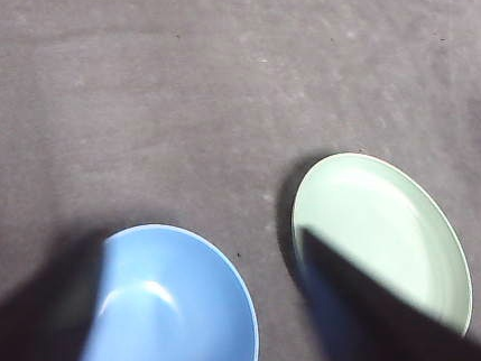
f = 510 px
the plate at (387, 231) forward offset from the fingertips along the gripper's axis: 33.9 centimeters
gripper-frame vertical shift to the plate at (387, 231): down 21.6 centimeters
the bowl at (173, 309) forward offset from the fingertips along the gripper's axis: 20.6 centimeters
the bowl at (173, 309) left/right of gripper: left
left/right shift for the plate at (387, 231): right 18.3 centimeters
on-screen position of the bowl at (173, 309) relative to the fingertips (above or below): below
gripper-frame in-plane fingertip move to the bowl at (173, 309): left 2.5 centimeters; down 19.9 centimeters
